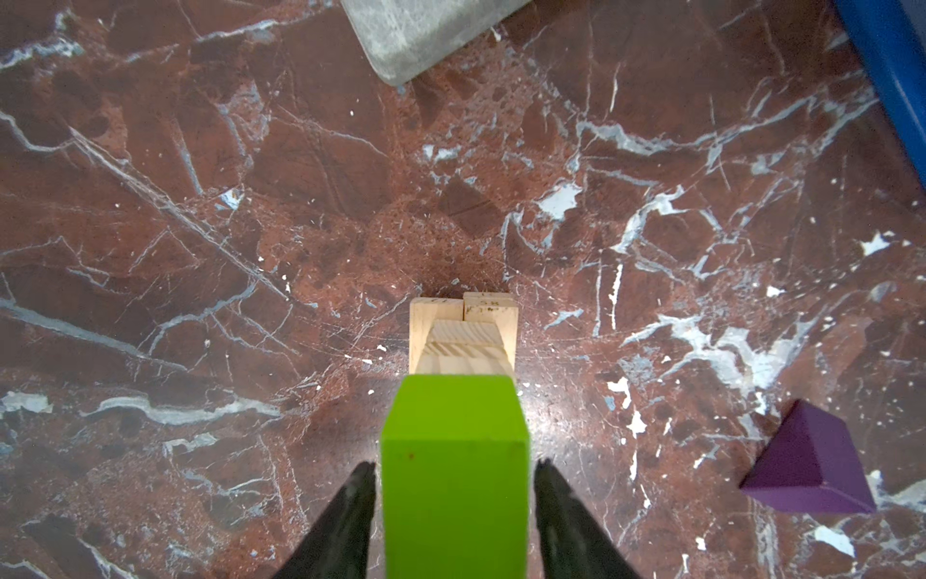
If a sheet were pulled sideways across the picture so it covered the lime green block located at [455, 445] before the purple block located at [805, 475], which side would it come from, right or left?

left

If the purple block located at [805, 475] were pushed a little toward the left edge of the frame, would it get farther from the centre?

no

